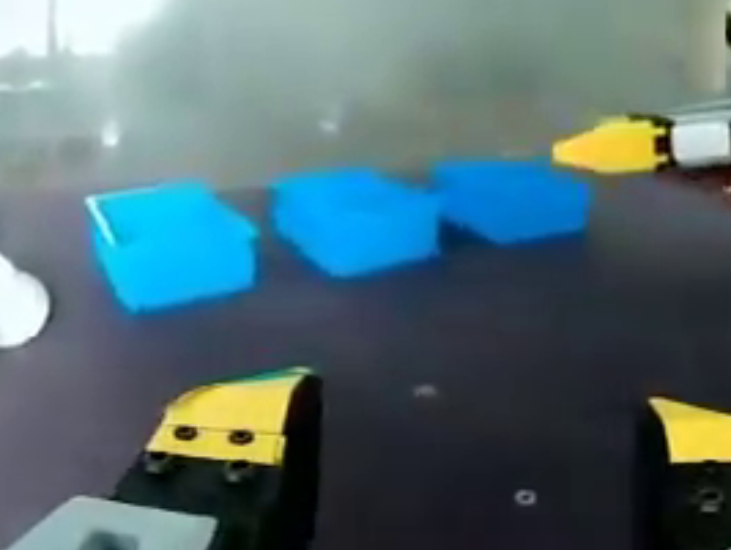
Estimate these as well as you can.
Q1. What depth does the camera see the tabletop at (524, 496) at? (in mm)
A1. The distance between the lens and the tabletop at (524, 496) is 242 mm.

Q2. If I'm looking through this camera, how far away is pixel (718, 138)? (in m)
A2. Relative to the camera, pixel (718, 138) sits at a depth of 0.263 m.

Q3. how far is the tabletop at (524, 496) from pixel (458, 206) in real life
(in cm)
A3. distance from pixel (458, 206) to the tabletop at (524, 496) is roughly 41.6 cm

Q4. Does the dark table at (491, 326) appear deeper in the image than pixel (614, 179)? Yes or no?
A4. no

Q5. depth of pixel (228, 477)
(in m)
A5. The camera is separated from pixel (228, 477) by 0.086 m.

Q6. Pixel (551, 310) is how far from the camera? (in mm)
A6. Pixel (551, 310) is at a depth of 423 mm.

